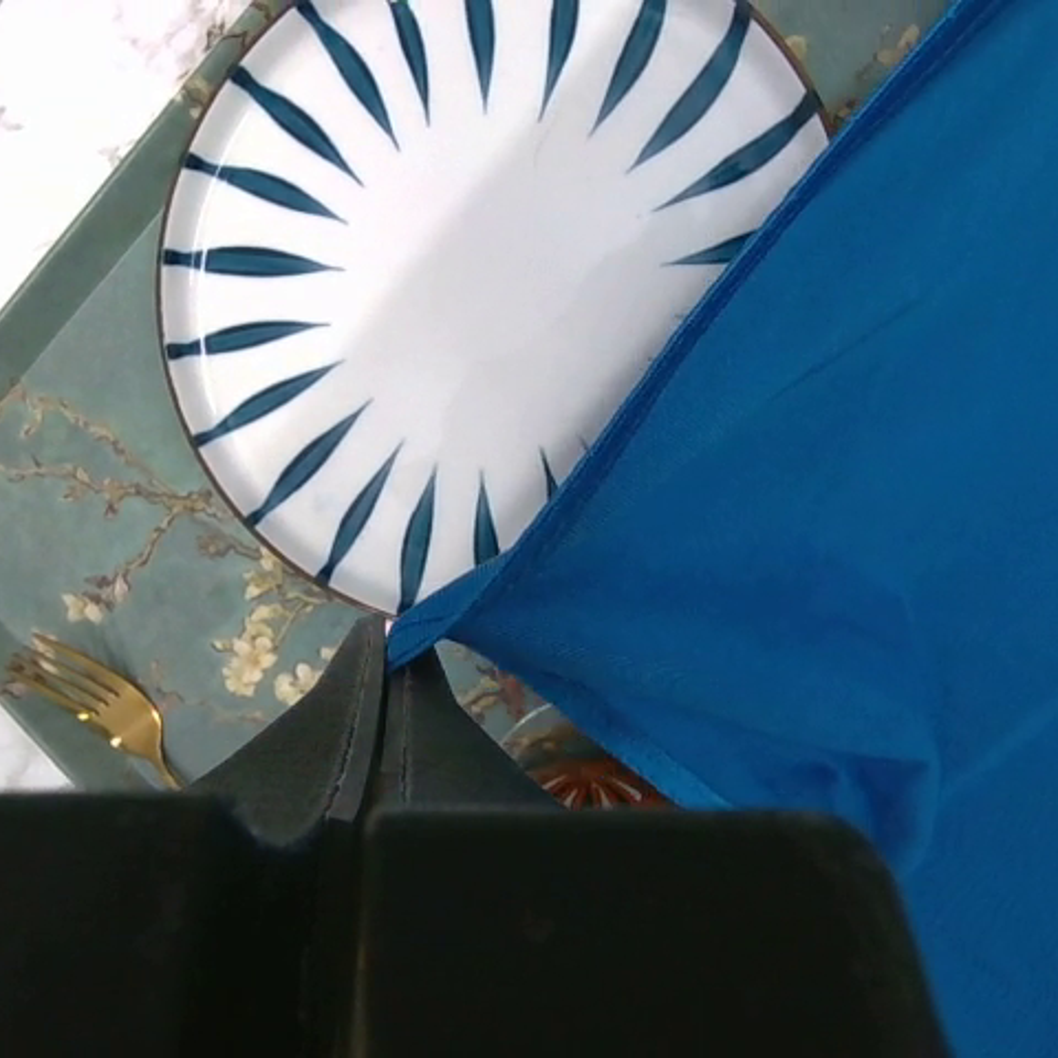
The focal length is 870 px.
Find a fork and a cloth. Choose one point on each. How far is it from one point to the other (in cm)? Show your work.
Fork: at (82, 684), depth ≈ 30.4 cm
Cloth: at (827, 583), depth ≈ 25.8 cm
Offset across the image ≈ 24.6 cm
Depth offset = 30.4 - 25.8 = 4.6 cm
Distance = √(offset across the image² + depth offset²) = √(24.6² + 4.6²) = 25.0 cm
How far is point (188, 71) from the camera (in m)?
0.28
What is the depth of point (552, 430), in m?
0.26
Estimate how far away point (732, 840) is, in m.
0.03
